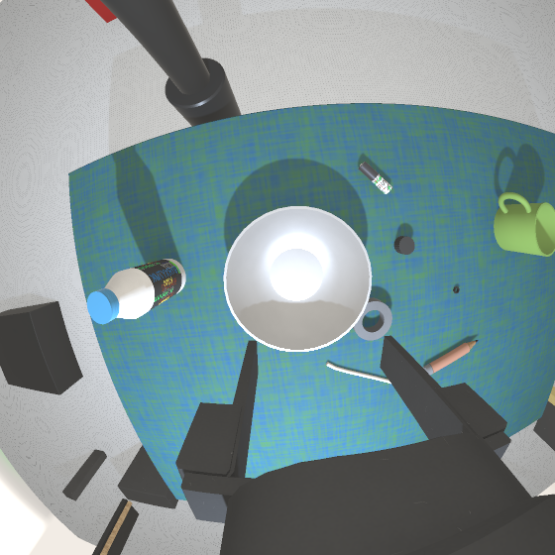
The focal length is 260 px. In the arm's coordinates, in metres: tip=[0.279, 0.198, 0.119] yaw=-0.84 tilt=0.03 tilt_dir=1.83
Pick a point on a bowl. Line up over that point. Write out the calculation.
Bowl: pixel (297, 278)
Where the gripper would land: (299, 281)
Gap right in the image ~ -0.002 m
Gap up in the image ~ 0.003 m
Image right, in the arm's axes = (cos(yaw), sin(yaw)) = (cos(-0.84), sin(-0.84)) = (0.667, -0.745)
Image up, in the arm's axes = (-sin(yaw), cos(yaw)) = (0.745, 0.667)
Move = gap right * image right + gap up * image up = -0.002 * (0.667, -0.745) + 0.003 * (0.745, 0.667) = (0.001, 0.003) m
Target = tip + move = (0.279, 0.198) + (0.001, 0.003) = (0.280, 0.201) m
Length of the move = sqrt(0.001**2 + 0.003**2) = 0.003 m
Lined up before moving (within 0.02 m)? 0.003 < 0.02, so yes
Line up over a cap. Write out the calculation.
Cap: pixel (404, 245)
Where the gripper would land: (299, 281)
Gap right in the image ~ 0.140 m
Gap up in the image ~ 0.049 m
Image right, in the arm's axes = (cos(yaw), sin(yaw)) = (cos(-0.84), sin(-0.84)) = (0.667, -0.745)
Image up, in the arm's axes = (-sin(yaw), cos(yaw)) = (0.745, 0.667)
Move = gap right * image right + gap up * image up = 0.140 * (0.667, -0.745) + 0.049 * (0.745, 0.667) = (0.130, -0.072) m
Target = tip + move = (0.279, 0.198) + (0.130, -0.072) = (0.409, 0.126) m
Length of the move = sqrt(0.130**2 + (-0.072)**2) = 0.149 m
Lined up before moving (within 0.02 m)? 0.149 >= 0.02, so no
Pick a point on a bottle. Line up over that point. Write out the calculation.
Bottle: pixel (137, 290)
Where the gripper would land: (299, 281)
Gap right in the image ~ -0.162 m
Gap up in the image ~ 0.015 m, ignoring height (the point only appears below the landing spot because of the viewpoint)
Image right, in the arm's axes = (cos(yaw), sin(yaw)) = (cos(-0.84), sin(-0.84)) = (0.667, -0.745)
Image up, in the arm's axes = (-sin(yaw), cos(yaw)) = (0.745, 0.667)
Move = gap right * image right + gap up * image up = -0.162 * (0.667, -0.745) + 0.015 * (0.745, 0.667) = (-0.097, 0.131) m
Target = tip + move = (0.279, 0.198) + (-0.097, 0.131) = (0.182, 0.329) m
Length of the move = sqrt((-0.097)**2 + 0.131**2) = 0.163 m
Lined up before moving (within 0.02 m)? 0.163 >= 0.02, so no
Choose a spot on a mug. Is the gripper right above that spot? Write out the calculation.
Mug: pixel (522, 226)
Where the gripper would land: (299, 281)
Gap right in the image ~ 0.326 m
Gap up in the image ~ 0.088 m
Image right, in the arm's axes = (cos(yaw), sin(yaw)) = (cos(-0.84), sin(-0.84)) = (0.667, -0.745)
Image up, in the arm's axes = (-sin(yaw), cos(yaw)) = (0.745, 0.667)
Move = gap right * image right + gap up * image up = 0.326 * (0.667, -0.745) + 0.088 * (0.745, 0.667) = (0.283, -0.184) m
Target = tip + move = (0.279, 0.198) + (0.283, -0.184) = (0.562, 0.014) m
Length of the move = sqrt(0.283**2 + (-0.184)**2) = 0.338 m
Lined up (within 0.02 m)? 0.338 >= 0.02, so no
